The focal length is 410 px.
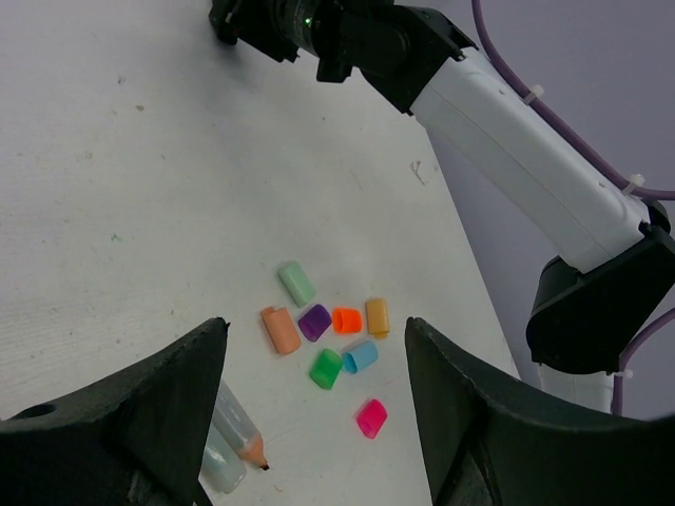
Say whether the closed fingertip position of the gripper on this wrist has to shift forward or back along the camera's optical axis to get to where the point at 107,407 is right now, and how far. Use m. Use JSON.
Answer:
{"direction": "back", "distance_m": 0.076}

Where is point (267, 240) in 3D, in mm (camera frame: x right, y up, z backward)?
(-76, 15, -409)

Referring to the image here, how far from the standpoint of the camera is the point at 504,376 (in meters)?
0.094

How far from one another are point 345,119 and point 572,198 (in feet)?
1.219

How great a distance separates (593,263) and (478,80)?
0.498 feet

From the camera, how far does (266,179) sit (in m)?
0.435

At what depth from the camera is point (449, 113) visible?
0.972 ft

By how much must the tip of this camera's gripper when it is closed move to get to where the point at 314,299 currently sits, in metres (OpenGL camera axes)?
(-0.022, -0.021, -0.280)

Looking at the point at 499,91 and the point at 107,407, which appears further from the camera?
the point at 499,91

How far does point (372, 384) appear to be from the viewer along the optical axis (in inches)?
17.70

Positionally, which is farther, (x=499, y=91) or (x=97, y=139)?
(x=97, y=139)

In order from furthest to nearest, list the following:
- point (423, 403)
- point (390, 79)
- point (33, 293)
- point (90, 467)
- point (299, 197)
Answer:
1. point (299, 197)
2. point (390, 79)
3. point (33, 293)
4. point (423, 403)
5. point (90, 467)

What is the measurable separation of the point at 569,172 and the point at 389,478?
33.8cm

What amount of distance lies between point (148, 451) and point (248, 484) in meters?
0.274

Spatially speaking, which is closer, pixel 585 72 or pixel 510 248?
pixel 585 72

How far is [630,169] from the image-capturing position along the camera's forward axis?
2.020ft

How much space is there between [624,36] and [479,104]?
1.636 ft

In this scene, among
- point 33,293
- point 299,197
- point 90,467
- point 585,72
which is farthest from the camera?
point 585,72

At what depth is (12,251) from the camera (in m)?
0.257

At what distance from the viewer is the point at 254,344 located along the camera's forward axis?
1.185 ft

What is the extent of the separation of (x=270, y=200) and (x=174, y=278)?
139 millimetres

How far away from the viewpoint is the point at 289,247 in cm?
42.8

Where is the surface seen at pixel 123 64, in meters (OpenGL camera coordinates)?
(-0.193, 0.168, -0.357)

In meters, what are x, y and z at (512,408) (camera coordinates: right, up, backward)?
(0.030, -0.027, -0.072)

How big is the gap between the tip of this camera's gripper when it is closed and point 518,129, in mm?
216

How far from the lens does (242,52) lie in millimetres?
473

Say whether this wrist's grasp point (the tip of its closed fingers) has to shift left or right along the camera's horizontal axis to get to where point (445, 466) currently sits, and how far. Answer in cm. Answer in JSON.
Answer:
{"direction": "right", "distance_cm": 3.3}
